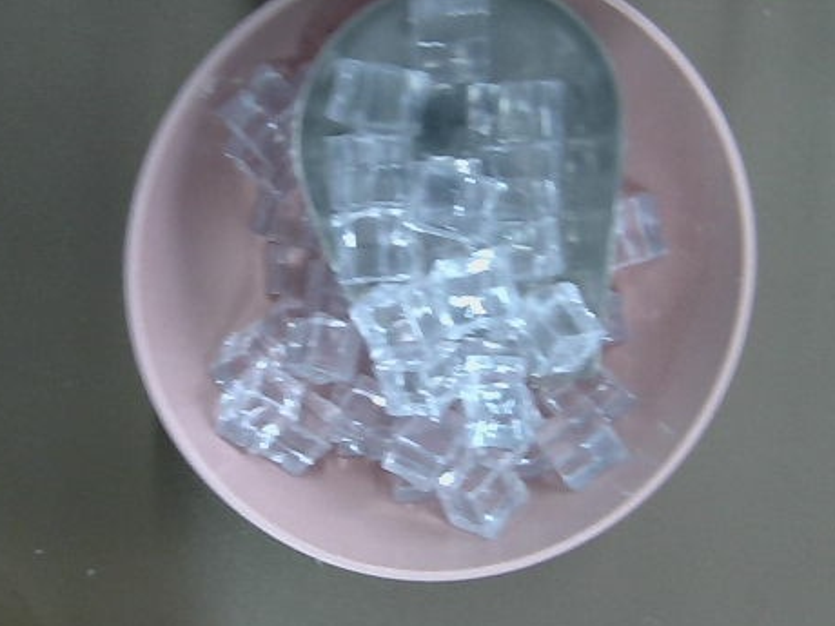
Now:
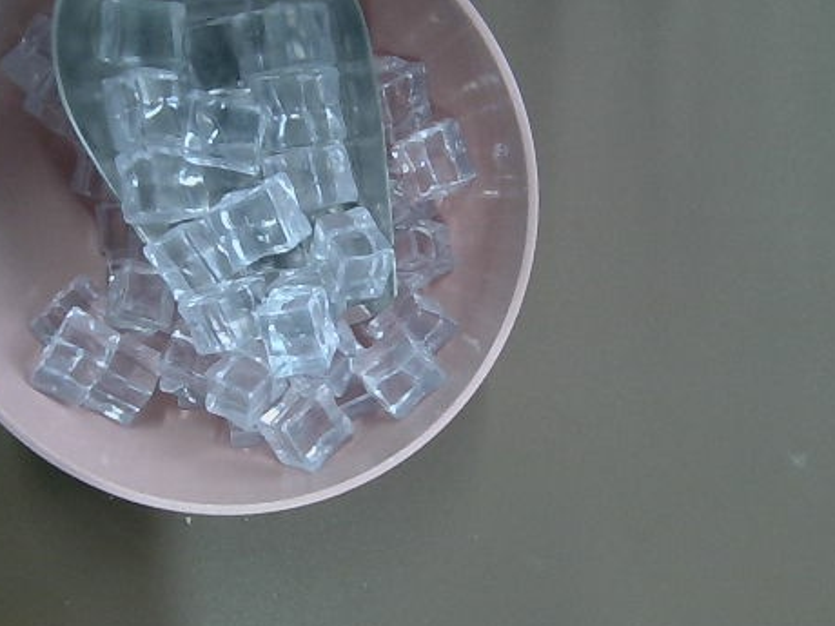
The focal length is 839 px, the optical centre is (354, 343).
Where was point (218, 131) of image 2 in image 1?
[443, 199]
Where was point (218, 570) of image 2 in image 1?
[343, 612]
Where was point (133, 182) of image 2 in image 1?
[347, 240]
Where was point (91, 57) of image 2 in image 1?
[319, 113]
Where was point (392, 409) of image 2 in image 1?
[567, 479]
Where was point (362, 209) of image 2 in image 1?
[568, 284]
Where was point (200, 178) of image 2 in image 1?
[412, 241]
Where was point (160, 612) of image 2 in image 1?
out of view
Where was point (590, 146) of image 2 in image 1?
hidden
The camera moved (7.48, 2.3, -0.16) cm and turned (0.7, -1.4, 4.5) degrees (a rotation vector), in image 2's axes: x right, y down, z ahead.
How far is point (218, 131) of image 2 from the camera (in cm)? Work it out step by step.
Same point in image 1: (443, 199)
Lens distortion: small
With the camera's turn undone = (443, 199) rotated by (-0.7, 1.4, -4.5) degrees = (452, 202)
Shift in x = 452 − 218 = 234 px
Pixels from centre = 452 − 354 = 98 px
Depth = (focal length × move right − pixels from centre × move ahead) ÷ shift = (839 × 7.48 − 98 × (-0.16)) ÷ 234 = (6275.72 − (-15.68)) ÷ 234 = 6291.4 ÷ 234 = 26.9 cm
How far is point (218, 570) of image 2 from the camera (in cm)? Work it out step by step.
Same point in image 1: (343, 612)
Lens distortion: small
With the camera's turn undone = (343, 612) rotated by (-0.7, 1.4, -4.5) degrees = (385, 623)
Shift in x = 385 − 218 = 167 px
Pixels from centre = 385 − 354 = 31 px
Depth = (focal length × move right − pixels from centre × move ahead) ÷ shift = (839 × 7.48 − 31 × (-0.16)) ÷ 167 = (6275.72 − (-4.96)) ÷ 167 = 6280.68 ÷ 167 = 37.6 cm
